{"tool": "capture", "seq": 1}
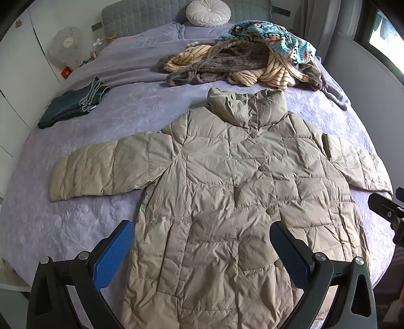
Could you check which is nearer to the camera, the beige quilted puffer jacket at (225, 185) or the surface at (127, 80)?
the beige quilted puffer jacket at (225, 185)

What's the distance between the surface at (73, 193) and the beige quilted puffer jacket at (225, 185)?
0.388 m

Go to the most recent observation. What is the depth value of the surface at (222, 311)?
0.177 m

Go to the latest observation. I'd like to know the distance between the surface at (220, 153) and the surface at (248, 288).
0.287 m

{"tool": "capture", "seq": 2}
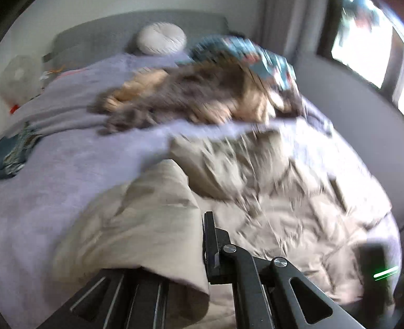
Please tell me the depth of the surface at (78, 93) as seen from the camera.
0.530 m

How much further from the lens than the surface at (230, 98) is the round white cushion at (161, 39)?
0.450 m

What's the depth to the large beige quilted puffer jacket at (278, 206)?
0.261 m

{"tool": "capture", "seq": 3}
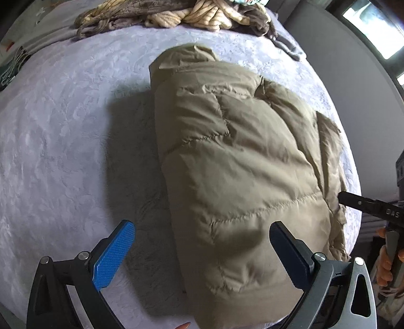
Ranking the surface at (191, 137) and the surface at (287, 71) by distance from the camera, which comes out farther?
the surface at (287, 71)

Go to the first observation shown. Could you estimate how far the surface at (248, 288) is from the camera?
0.196 m

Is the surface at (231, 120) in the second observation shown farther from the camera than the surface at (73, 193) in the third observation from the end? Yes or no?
yes

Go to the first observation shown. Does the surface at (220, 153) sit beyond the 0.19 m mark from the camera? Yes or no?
yes

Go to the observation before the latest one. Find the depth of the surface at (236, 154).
0.285 m

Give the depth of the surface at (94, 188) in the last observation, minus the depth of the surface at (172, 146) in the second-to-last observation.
-0.082 m

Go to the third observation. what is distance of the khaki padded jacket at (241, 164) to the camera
0.130 m

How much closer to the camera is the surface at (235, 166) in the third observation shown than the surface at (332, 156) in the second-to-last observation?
0.289 m

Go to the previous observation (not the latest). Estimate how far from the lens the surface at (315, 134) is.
0.498 m

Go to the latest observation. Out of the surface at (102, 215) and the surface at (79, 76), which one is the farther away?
the surface at (79, 76)

